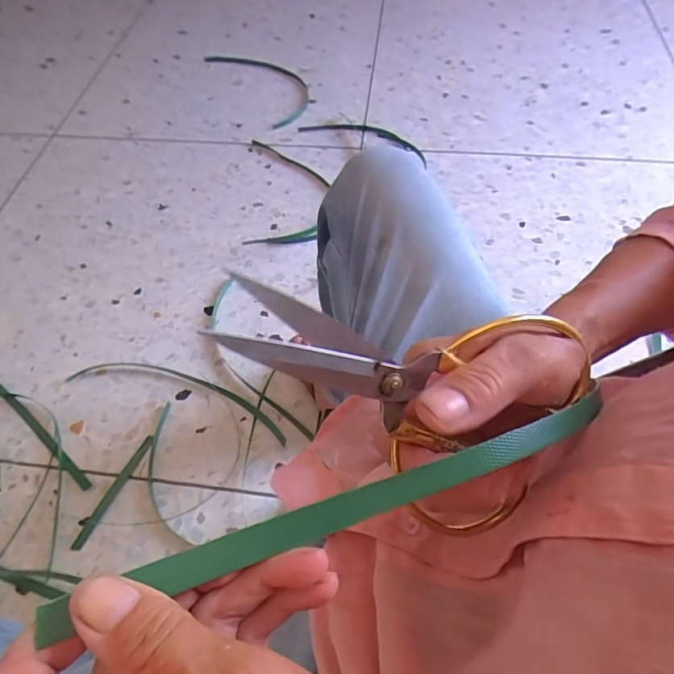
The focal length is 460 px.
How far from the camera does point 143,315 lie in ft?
3.17

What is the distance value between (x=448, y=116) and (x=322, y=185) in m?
0.44

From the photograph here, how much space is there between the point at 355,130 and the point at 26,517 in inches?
45.56

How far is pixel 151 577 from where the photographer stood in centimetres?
15.3

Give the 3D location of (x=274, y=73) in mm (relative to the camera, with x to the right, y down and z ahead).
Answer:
(-205, -863, 1502)

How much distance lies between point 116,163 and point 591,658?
1449 mm

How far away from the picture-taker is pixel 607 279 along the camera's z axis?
0.27 metres

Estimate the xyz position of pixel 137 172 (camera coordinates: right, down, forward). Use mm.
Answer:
(-541, -445, 1243)

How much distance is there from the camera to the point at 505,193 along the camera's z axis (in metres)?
1.11

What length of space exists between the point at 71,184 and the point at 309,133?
66.3cm

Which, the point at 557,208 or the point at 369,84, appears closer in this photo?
the point at 557,208

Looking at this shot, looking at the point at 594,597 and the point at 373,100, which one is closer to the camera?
the point at 594,597

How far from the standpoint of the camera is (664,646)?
0.13m

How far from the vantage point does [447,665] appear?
220 millimetres

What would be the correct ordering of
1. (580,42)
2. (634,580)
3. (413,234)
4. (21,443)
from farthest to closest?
1. (580,42)
2. (21,443)
3. (413,234)
4. (634,580)

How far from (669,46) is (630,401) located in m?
1.71

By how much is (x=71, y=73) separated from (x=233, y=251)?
1088mm

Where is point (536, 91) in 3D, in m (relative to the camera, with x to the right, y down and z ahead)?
(0.580, -0.713, 1.331)

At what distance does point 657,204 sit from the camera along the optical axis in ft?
3.45

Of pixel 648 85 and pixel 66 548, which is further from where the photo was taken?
pixel 648 85

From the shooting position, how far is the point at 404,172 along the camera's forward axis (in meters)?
0.46

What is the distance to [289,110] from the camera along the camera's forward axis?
4.480ft

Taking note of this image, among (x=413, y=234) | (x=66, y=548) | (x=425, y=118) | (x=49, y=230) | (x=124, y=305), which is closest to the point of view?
(x=413, y=234)
